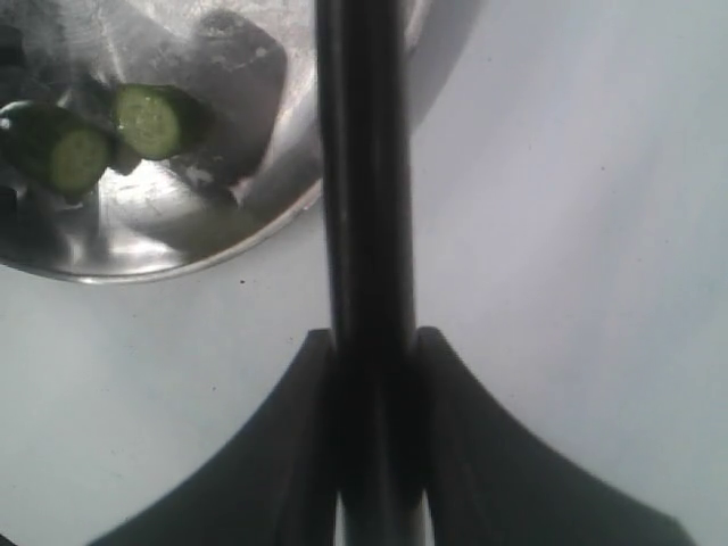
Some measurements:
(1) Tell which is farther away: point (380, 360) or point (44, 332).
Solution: point (44, 332)
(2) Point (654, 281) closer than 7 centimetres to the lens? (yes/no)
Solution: No.
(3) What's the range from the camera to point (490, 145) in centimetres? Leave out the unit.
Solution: 16.9
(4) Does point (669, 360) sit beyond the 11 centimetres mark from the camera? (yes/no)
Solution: Yes.
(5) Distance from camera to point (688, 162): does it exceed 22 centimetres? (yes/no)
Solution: No.
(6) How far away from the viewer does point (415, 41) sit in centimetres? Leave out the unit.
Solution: 16.6
